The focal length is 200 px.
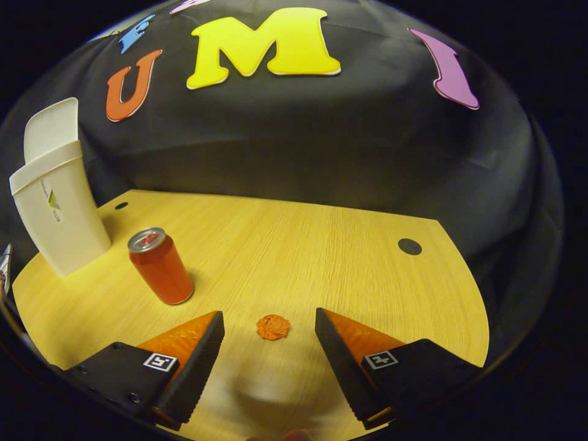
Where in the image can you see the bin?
[59, 214]

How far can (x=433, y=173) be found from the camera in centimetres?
38.3

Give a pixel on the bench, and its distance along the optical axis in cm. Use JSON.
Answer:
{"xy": [306, 257], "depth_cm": 33.6}

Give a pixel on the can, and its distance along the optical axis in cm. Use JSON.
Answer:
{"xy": [160, 265], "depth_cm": 18.0}

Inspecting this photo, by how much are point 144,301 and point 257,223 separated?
0.953 ft

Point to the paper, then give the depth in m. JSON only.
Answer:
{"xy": [272, 326], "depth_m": 0.204}

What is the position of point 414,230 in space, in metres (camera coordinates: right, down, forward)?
(0.302, 0.026, 0.425)

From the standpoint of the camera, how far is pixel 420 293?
25.7 cm

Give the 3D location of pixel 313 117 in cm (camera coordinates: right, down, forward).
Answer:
(4.6, -24.1, 35.5)

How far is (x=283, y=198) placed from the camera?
1.703ft

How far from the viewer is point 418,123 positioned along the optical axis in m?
0.313

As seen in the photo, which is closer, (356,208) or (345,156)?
(345,156)

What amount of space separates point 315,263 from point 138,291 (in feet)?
1.008

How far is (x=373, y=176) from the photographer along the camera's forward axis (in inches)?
16.82

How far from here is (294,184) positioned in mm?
480

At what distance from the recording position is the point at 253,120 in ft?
1.232

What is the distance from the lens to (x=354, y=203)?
1.614ft

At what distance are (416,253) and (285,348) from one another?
324 millimetres

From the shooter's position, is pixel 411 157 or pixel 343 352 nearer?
pixel 343 352

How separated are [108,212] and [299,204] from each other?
0.646 m

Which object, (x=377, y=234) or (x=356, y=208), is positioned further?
(x=356, y=208)
